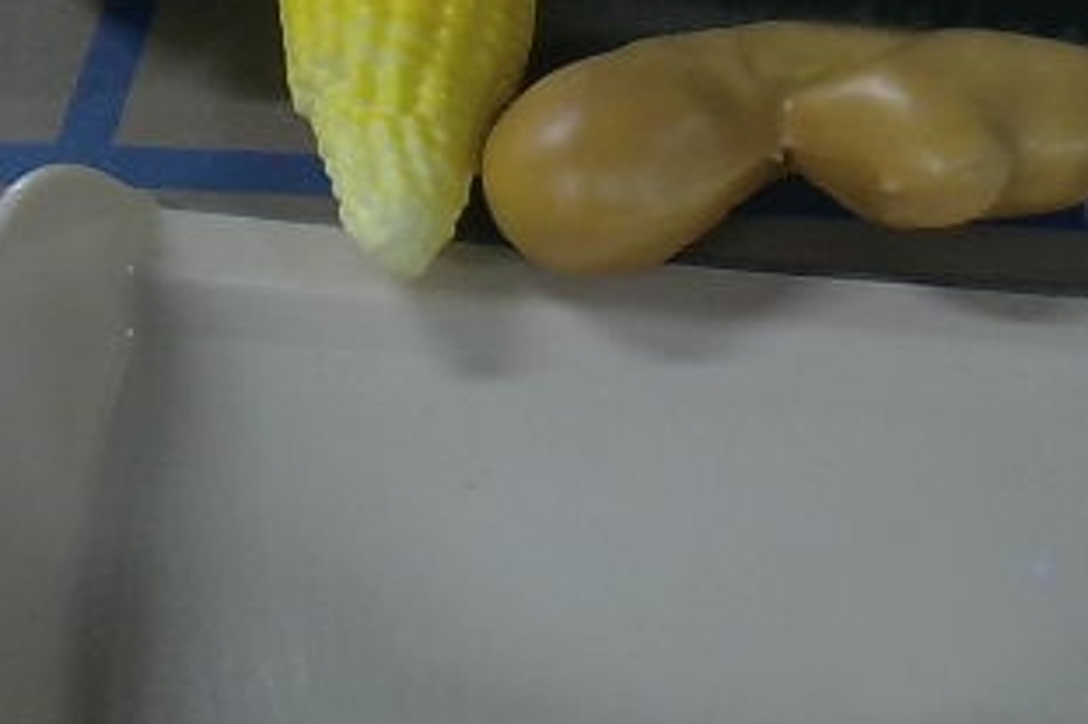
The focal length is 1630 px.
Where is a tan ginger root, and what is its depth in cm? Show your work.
Position in the image: (634, 145)
Endpoints: (872, 28), (899, 226)
Apparent size = √((899 − 872)² + (226 − 28)²) = 200 px
Real size ≈ 3.2 cm
Distance from the camera = focal length × real size ÷ apparent size = 1630 × 3.2 ÷ 200 = 26.1 cm
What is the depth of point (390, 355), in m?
0.26
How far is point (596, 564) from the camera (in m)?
0.24
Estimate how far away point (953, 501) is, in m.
0.24
